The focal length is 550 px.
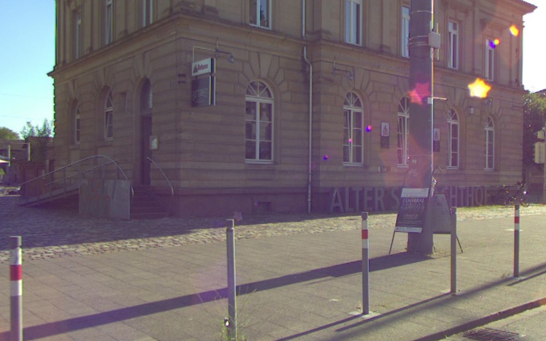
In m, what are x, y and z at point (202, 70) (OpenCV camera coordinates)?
(-2.05, -2.80, 15.92)

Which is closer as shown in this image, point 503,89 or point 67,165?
point 67,165

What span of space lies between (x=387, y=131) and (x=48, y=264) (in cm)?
1527

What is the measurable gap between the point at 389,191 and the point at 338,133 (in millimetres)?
3225

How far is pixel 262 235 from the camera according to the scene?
487 inches

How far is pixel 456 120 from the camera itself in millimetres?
24975

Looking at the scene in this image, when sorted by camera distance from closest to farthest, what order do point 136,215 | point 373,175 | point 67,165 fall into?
point 136,215 < point 373,175 < point 67,165

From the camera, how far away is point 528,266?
9002 mm

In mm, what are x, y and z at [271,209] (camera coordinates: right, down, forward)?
(-41, 1281, 18299)

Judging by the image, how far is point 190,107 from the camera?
16454 mm

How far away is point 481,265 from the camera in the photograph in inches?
359

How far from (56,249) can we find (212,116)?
7.76 meters

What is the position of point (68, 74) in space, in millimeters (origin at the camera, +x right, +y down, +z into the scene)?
(-8933, -4017, 23956)

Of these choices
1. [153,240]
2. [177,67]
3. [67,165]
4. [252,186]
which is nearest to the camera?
[153,240]

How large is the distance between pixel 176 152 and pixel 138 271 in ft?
28.0

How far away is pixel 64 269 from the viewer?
8245 millimetres

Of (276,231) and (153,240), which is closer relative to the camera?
(153,240)

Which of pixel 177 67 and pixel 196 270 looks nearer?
pixel 196 270

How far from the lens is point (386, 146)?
70.1 ft

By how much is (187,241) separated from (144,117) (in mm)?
8901

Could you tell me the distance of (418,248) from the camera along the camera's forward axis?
32.5 feet

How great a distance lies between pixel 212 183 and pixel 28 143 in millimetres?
21390

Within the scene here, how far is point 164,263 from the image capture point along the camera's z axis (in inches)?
347
